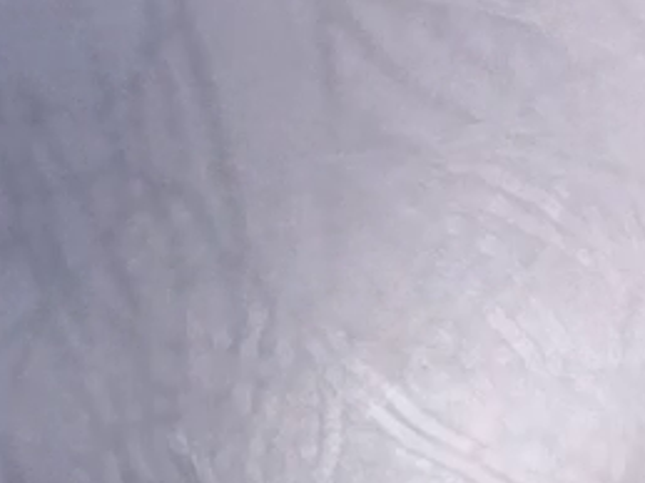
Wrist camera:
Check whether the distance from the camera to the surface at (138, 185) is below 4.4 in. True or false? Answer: True
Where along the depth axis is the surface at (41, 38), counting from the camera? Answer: 2.1 in
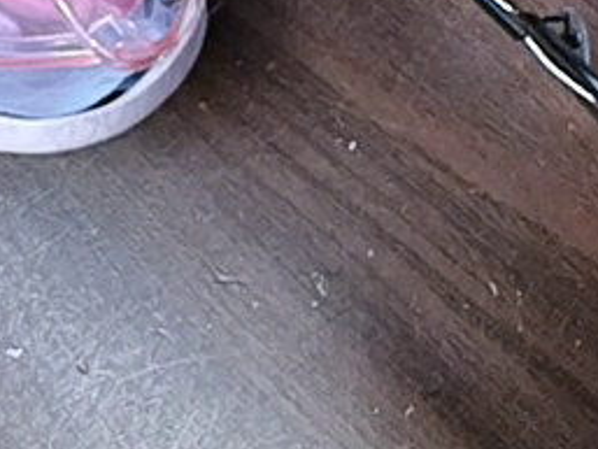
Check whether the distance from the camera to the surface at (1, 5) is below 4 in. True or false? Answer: False
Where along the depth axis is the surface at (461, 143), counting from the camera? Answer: 6.4 in
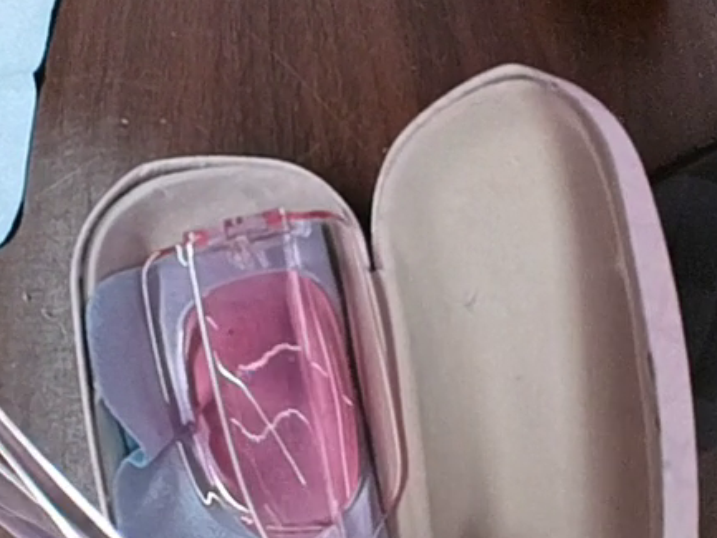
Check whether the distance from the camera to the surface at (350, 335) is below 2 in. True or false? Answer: False
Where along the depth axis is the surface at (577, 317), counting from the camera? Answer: 3.0 in
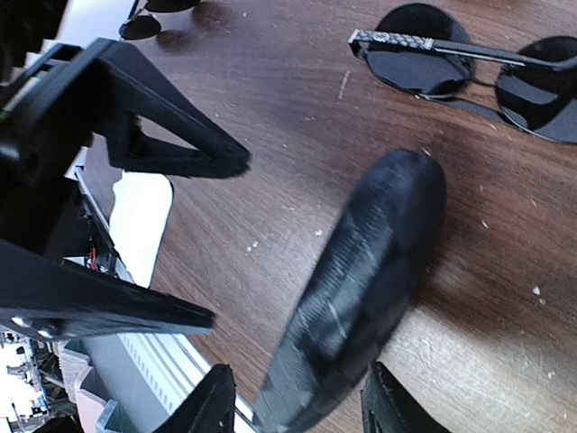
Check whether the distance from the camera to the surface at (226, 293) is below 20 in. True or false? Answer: True
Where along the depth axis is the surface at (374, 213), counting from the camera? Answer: 3.9 in
